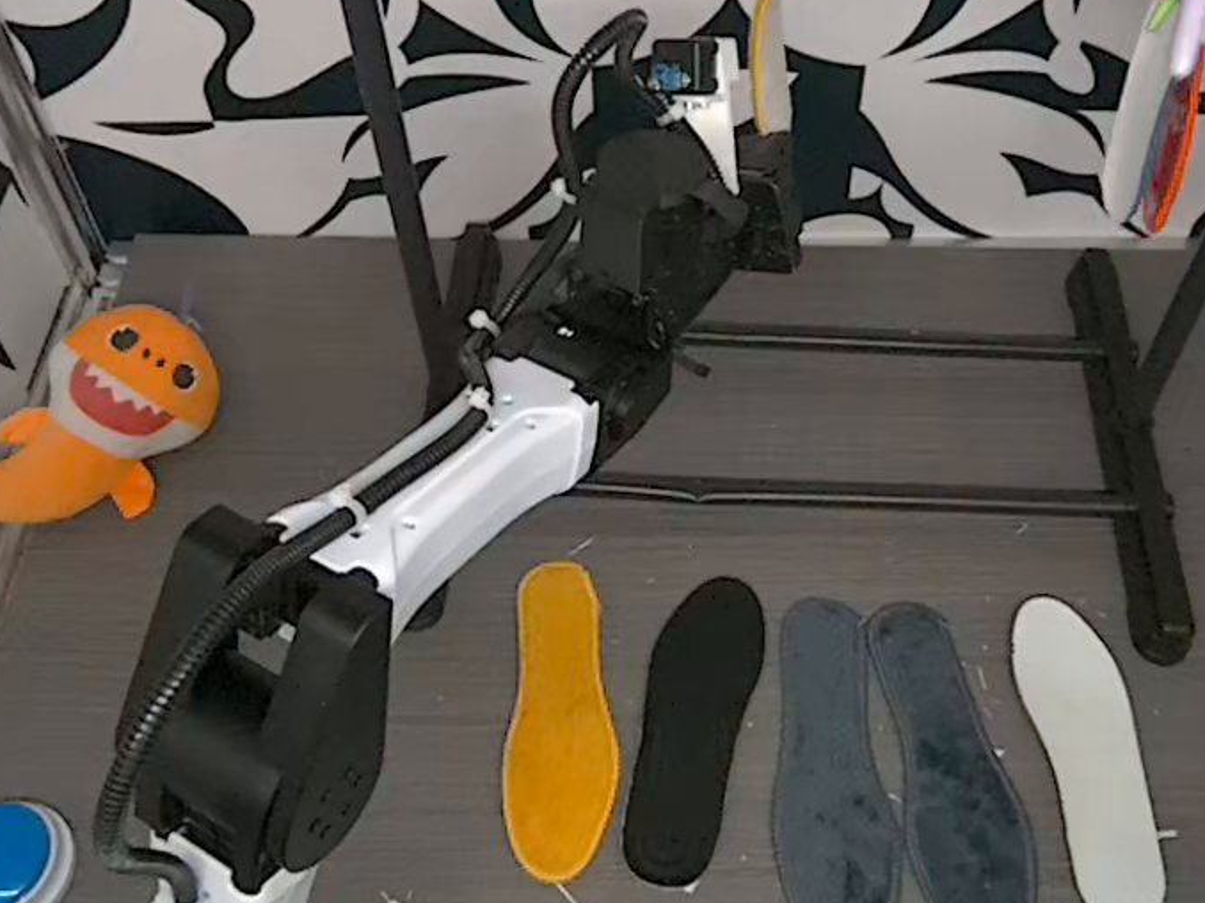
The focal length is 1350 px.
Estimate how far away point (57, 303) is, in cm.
125.7
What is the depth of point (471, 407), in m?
0.621
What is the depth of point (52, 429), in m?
1.027
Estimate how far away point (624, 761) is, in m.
0.913
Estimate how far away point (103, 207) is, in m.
1.249
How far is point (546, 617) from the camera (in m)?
0.986
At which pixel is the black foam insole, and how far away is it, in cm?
(706, 642), 97.9 cm
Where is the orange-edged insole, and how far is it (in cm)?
(1074, 681), 96.2 cm
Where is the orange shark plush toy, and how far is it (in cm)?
(135, 384), 102.5 cm
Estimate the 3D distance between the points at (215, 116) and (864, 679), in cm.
72.1
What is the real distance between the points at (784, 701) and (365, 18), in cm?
53.5
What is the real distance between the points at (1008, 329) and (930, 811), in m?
0.458
